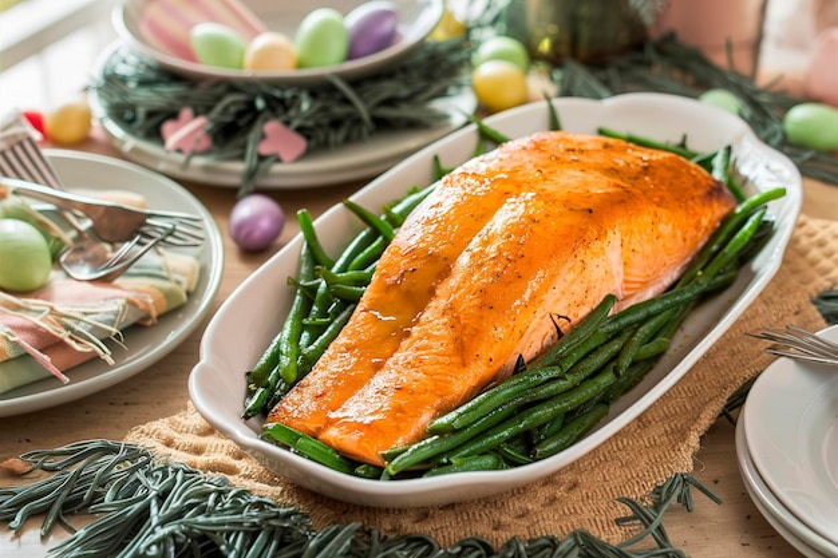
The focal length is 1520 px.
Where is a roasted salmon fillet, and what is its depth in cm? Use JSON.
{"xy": [499, 280], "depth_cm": 83.5}
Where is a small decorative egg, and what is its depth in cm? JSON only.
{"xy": [321, 39], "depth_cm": 114.7}
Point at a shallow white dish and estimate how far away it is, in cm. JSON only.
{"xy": [335, 228], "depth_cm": 95.3}
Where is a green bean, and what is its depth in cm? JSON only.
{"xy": [529, 386], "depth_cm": 81.4}
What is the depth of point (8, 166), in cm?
99.9
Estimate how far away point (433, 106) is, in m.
1.172
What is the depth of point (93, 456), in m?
0.840
